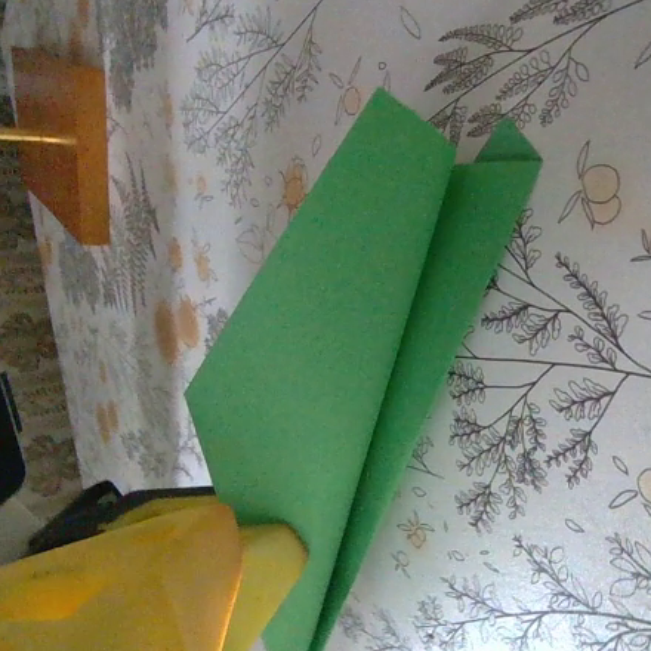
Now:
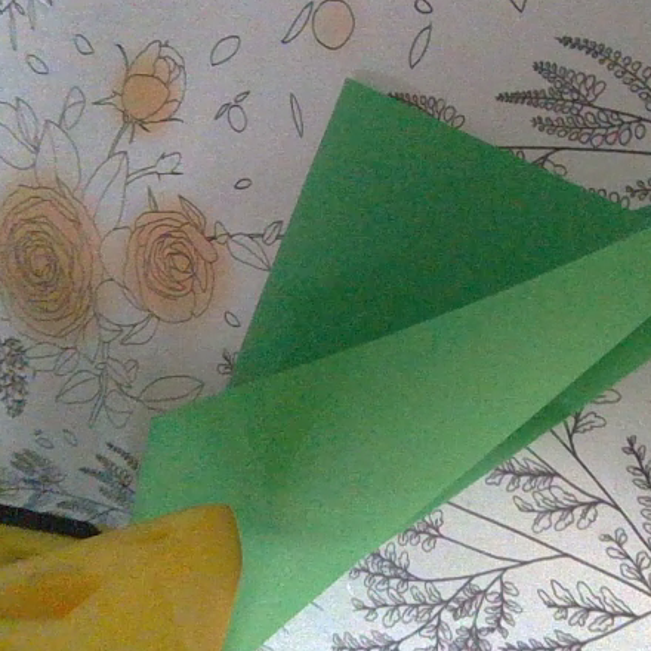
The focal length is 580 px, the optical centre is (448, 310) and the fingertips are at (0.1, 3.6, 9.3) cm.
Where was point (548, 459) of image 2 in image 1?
[520, 296]
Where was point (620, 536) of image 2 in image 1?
[579, 332]
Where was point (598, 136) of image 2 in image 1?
[473, 78]
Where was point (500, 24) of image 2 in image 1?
[413, 51]
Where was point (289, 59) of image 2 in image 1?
[338, 132]
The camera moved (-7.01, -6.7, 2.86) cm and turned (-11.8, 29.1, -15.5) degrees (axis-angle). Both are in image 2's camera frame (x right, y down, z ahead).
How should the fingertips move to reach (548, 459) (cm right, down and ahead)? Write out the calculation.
Match in image 1: (520, 296)
Lens distortion: small
With the camera's turn undone = (520, 296) rotated by (11.8, -29.1, 15.5) degrees = (233, 147)
Disparity in x = 233 - 548 = -315 px
Pixels from centre = 233 - 448 = -215 px
Depth = (focal length * move right - pixels from centre * move ahead) / disparity = (580 * (-7.01) - (-215) * 2.86) / (-315) = (-4065.8 - (-614.9)) / (-315) = -3450.9 / (-315) = 11.0 cm
Right of the camera = (x - centre x) * depth / focal length = (548 - 448) * 11.0 / 580 = 1.9 cm
Down from the camera = (y - centre y) * depth / focal length = (459 - 310) * 11.0 / 580 = 2.8 cm
From the fingertips = (right, down, depth) - fingertips = (1.9, 2.8, 11.0) - (0.1, 3.6, 9.3) = (1.8, -0.8, 1.7) cm
Between the fingers? no
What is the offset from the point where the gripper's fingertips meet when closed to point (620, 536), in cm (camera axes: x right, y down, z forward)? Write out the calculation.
Match in image 1: (579, 332)
Lens distortion: small
With the camera's turn undone = (579, 332) rotated by (11.8, -29.1, 15.5) degrees = (286, 204)
Disparity in x = 286 - 620 = -334 px
Pixels from centre = 286 - 448 = -162 px
Depth = (focal length * move right - pixels from centre * move ahead) / disparity = (580 * (-7.01) - (-162) * 2.86) / (-334) = (-4065.8 - (-463.32)) / (-334) = -3602.48 / (-334) = 10.8 cm
Right of the camera = (x - centre x) * depth / focal length = (620 - 448) * 10.8 / 580 = 3.2 cm
Down from the camera = (y - centre y) * depth / focal length = (536 - 310) * 10.8 / 580 = 4.2 cm
From the fingertips = (right, down, depth) - fingertips = (3.2, 4.2, 10.8) - (0.1, 3.6, 9.3) = (3.1, 0.6, 1.5) cm
Between the fingers? maybe
